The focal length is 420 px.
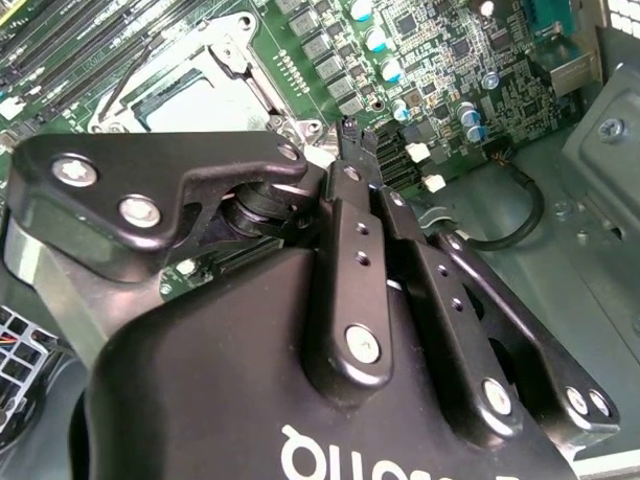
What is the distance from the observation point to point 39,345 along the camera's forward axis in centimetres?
29.4

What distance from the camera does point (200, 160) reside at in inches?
3.78

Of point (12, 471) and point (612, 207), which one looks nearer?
point (612, 207)

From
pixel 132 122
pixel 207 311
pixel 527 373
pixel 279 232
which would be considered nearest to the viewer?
pixel 207 311

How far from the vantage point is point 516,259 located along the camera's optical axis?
171 mm

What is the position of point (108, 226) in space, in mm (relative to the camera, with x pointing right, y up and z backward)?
(-36, 2, -69)

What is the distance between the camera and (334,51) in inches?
7.12

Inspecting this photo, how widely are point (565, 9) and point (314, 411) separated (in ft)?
0.592

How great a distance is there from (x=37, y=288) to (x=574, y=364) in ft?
0.401

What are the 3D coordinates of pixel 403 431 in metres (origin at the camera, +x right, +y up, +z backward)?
(0.014, -0.032, -0.070)

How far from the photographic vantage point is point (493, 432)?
0.232ft

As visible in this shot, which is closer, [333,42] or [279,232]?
[279,232]

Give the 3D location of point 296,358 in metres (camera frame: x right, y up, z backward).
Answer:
(-0.004, -0.020, -0.071)

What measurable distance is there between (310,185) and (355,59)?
0.087 m

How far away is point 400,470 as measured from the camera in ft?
0.209

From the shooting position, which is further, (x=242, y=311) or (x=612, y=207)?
(x=612, y=207)

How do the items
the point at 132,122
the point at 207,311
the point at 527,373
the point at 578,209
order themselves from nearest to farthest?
the point at 207,311 → the point at 527,373 → the point at 578,209 → the point at 132,122

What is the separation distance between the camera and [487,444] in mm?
73

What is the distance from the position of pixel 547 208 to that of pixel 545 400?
0.107 meters

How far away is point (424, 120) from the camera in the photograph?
20.1 centimetres

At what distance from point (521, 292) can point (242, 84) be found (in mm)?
147

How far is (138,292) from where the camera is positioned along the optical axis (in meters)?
0.074

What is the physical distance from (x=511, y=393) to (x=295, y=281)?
0.155 ft
